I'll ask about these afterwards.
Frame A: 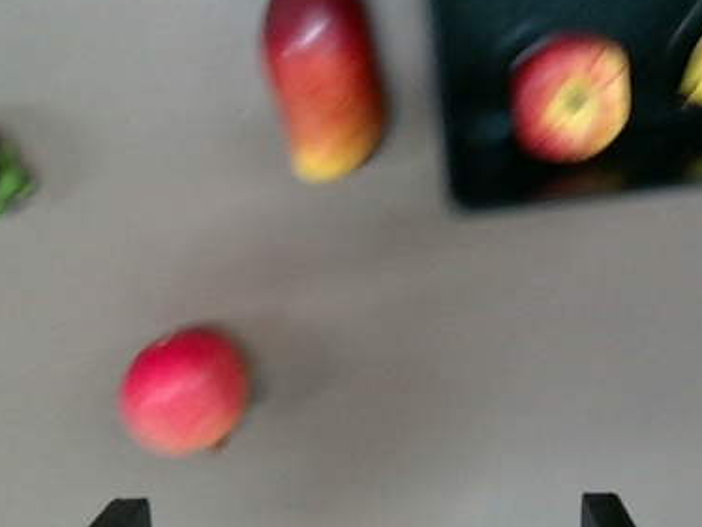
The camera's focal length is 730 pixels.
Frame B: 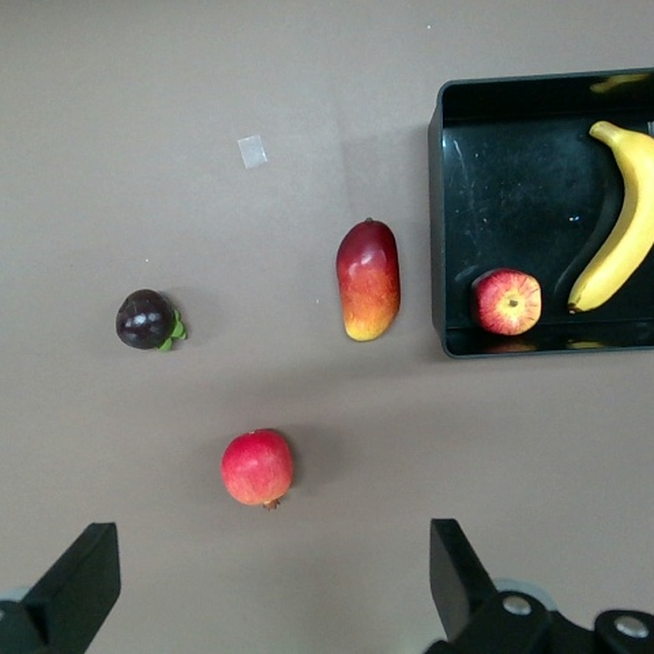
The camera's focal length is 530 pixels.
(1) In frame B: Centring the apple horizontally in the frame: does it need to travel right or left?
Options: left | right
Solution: left
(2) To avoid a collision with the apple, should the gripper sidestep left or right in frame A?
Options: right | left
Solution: left
